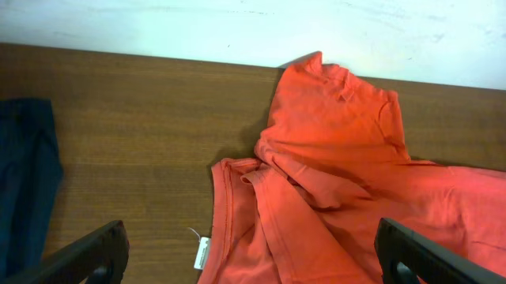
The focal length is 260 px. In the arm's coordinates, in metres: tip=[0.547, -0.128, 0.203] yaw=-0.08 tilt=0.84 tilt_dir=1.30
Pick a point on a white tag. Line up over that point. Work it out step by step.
White tag: at (201, 252)
Spot straight below the gripper: (214, 237)
Gap right in the picture: about -0.012 m
Gap up in the picture: about -0.015 m
Picture right, in the arm's axes = (cos(yaw), sin(yaw)) = (cos(-0.08), sin(-0.08)) = (0.997, -0.080)
Picture up, in the arm's axes = (-sin(yaw), cos(yaw)) = (0.080, 0.997)
Move = gap right * picture right + gap up * picture up = -0.012 * (0.997, -0.080) + (-0.015) * (0.080, 0.997) = (-0.013, -0.014) m
New position = tip + move = (0.547, -0.128) + (-0.013, -0.014) = (0.534, -0.142) m
Distance to move = sqrt((-0.013)^2 + (-0.014)^2) = 0.019 m
Lined up to begin with (within 0.02 m)? 0.019 < 0.02, so yes
